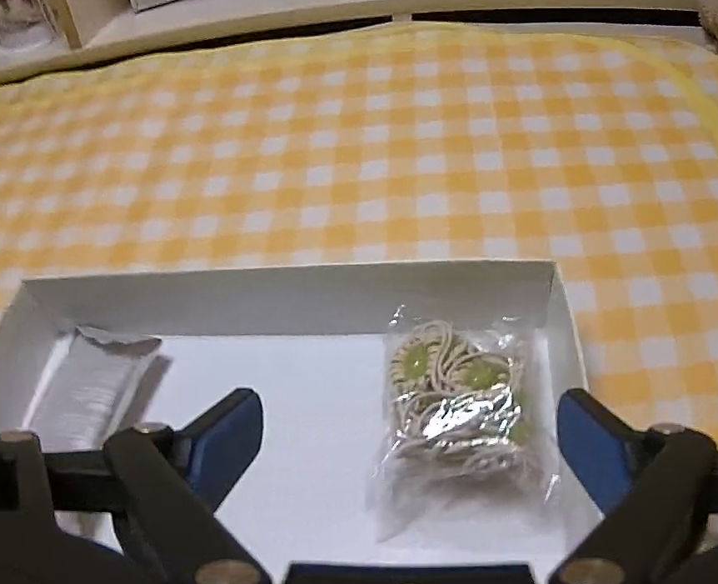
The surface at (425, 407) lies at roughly 0.266 m from the camera.
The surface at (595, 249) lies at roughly 0.348 m from the camera.
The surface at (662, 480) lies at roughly 0.074 m from the camera.
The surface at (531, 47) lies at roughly 0.486 m from the camera.
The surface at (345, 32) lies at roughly 0.557 m from the camera.
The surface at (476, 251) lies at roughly 0.362 m from the camera.
